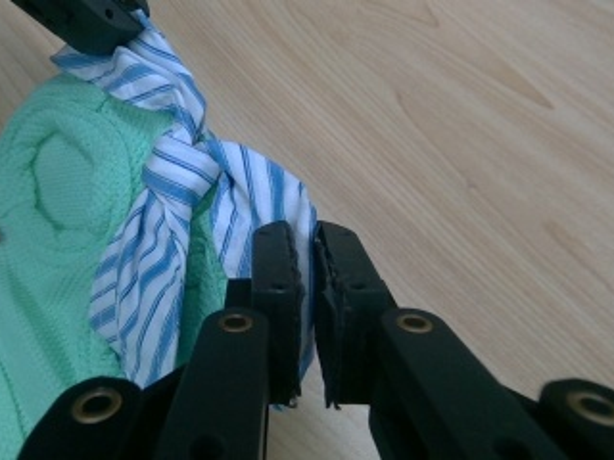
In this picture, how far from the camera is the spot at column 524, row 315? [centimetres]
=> 17.7 centimetres, roughly.
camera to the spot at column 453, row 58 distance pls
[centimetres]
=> Roughly 22.3 centimetres from the viewpoint.
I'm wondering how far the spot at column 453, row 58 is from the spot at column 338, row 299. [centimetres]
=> roughly 19.1 centimetres
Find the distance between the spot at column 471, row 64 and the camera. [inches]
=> Estimated at 8.8 inches.
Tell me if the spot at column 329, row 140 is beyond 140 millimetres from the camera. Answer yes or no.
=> Yes.
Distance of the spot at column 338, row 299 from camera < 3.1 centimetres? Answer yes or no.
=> No.
